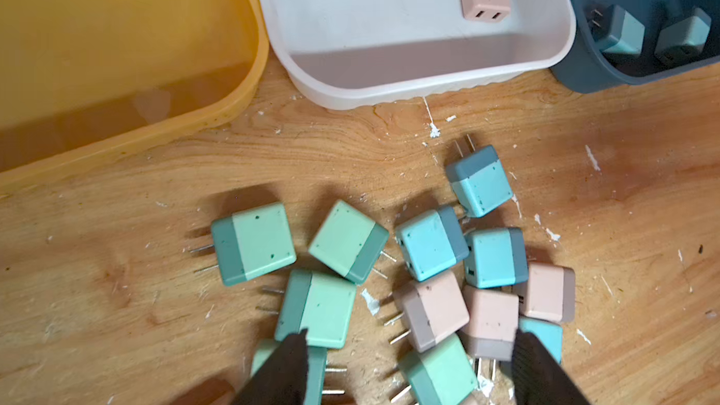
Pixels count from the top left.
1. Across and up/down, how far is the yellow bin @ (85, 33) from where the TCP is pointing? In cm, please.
Left: 21.9 cm and up: 4.8 cm.
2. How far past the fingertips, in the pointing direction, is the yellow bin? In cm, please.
18.3 cm.
